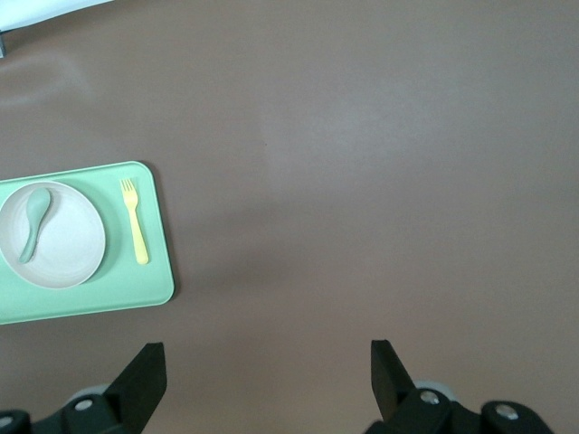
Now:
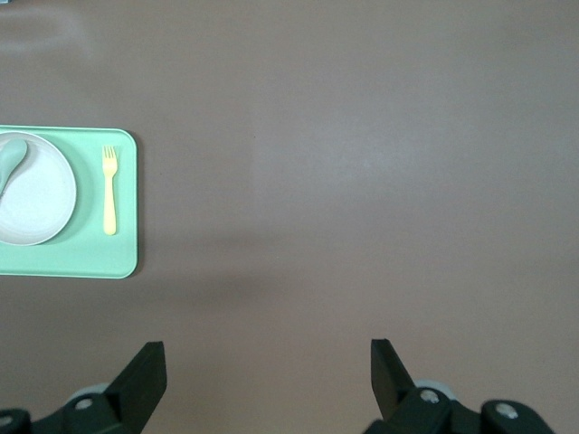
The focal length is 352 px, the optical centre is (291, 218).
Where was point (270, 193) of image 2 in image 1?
[291, 197]
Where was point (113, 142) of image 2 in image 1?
[129, 174]
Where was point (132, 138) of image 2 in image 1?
[146, 167]
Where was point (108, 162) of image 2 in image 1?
[128, 195]
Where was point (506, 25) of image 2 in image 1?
out of view
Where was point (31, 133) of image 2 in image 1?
[50, 180]
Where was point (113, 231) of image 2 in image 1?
[146, 260]
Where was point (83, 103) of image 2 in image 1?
[93, 142]
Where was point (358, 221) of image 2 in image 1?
[383, 209]
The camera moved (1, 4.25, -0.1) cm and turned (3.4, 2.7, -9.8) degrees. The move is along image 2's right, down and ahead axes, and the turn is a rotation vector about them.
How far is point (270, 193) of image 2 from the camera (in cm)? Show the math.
In image 1: (291, 197)
Lens distortion: small
Corrected for the turn = (291, 197) rotated by (-3.4, -2.7, 9.8) degrees = (276, 217)
Parallax in y = 217 - 193 = 24 px
Pixels from centre = 217 - 218 = -1 px
Depth = (focal length · move down - pixels from centre · move ahead) / parallax = (352 · 4.25 - (-1) · (-0.1)) / 24 = (1496 - 0.1) / 24 = 1495.9 / 24 = 62.3 cm
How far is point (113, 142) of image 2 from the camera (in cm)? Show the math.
In image 1: (129, 174)
Lens distortion: small
Corrected for the turn = (129, 174) rotated by (-3.4, -2.7, 9.8) degrees = (118, 166)
Parallax in y = 166 - 142 = 24 px
Pixels from centre = 166 - 218 = -52 px
Depth = (focal length · move down - pixels from centre · move ahead) / parallax = (352 · 4.25 - (-52) · (-0.1)) / 24 = (1496 - 5.2) / 24 = 1490.8 / 24 = 62.1 cm
